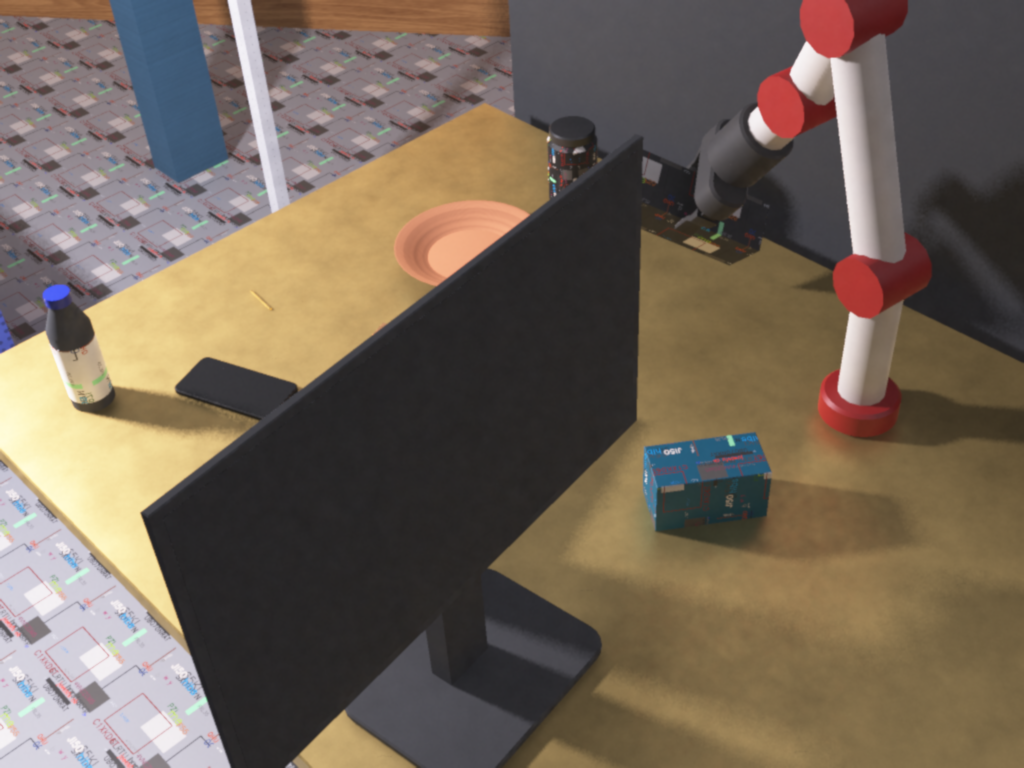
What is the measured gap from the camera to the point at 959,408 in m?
1.49

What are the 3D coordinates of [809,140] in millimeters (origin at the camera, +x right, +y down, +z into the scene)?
(399, -327, 1713)

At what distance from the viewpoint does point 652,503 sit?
136.3cm

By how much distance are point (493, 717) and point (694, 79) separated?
100.6 cm

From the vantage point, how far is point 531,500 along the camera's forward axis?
1.18 m

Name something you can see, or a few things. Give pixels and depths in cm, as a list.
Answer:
- bottle (77, 352): 149.6 cm
- phone (235, 388): 156.4 cm

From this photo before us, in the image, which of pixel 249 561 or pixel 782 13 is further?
pixel 782 13

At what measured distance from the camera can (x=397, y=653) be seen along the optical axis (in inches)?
43.02

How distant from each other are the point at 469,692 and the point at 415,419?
36.4 cm

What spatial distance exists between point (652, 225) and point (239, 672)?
0.87m

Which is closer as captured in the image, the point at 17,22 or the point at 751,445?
the point at 751,445

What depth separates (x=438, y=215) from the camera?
1806 millimetres

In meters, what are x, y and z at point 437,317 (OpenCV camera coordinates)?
(-0.055, -0.049, 0.941)

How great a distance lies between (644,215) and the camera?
1.57 meters

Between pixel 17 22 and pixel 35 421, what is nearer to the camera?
pixel 35 421

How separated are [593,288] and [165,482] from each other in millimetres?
613

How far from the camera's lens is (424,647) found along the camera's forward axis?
4.126 ft

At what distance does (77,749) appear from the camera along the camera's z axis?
2243 millimetres
